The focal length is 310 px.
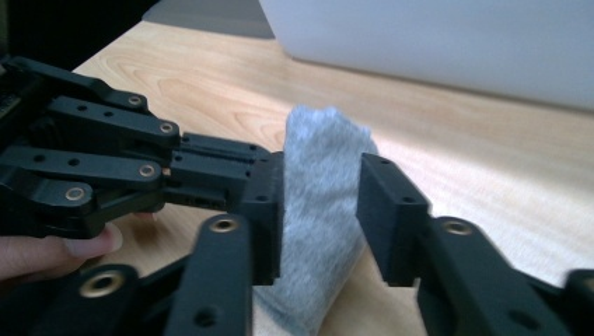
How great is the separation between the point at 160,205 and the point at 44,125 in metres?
0.056

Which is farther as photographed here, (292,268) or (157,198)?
(157,198)

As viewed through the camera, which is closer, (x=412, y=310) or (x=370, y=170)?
(x=370, y=170)

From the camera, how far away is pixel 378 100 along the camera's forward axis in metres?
0.187

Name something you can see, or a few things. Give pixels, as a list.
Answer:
- sock (322, 140)

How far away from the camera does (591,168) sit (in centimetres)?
12.4

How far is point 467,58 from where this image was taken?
151mm

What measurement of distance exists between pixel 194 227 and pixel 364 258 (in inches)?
3.83

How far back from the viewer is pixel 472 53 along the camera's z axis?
14.7cm

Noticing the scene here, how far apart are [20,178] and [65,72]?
0.061m

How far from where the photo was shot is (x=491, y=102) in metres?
0.160

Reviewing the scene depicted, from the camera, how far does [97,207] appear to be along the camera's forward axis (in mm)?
101

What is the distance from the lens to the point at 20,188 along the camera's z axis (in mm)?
95

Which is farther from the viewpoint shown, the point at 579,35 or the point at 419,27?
the point at 419,27

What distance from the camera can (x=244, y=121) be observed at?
0.217 meters

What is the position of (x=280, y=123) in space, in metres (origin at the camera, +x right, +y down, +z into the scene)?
(-0.010, -0.029, 0.203)

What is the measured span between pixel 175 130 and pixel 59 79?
0.179 feet

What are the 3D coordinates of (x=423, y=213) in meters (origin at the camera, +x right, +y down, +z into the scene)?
(0.029, 0.011, 0.070)
